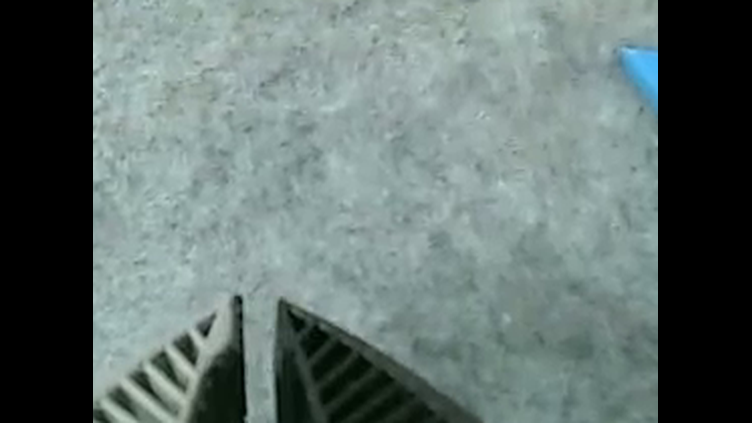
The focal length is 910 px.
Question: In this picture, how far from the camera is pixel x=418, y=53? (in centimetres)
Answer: 19.4

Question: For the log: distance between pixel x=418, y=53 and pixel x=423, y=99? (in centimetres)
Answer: 1.1

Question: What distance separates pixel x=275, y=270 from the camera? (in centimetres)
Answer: 18.4

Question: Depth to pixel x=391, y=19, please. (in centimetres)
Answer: 19.9

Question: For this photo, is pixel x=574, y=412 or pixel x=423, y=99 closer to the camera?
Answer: pixel x=574, y=412

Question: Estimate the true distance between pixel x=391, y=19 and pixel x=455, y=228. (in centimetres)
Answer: 5.2

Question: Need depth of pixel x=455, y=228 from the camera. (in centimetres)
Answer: 17.8

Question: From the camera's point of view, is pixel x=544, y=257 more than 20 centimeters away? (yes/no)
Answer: No.

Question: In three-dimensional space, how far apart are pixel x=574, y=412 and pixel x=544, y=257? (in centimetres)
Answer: 2.8

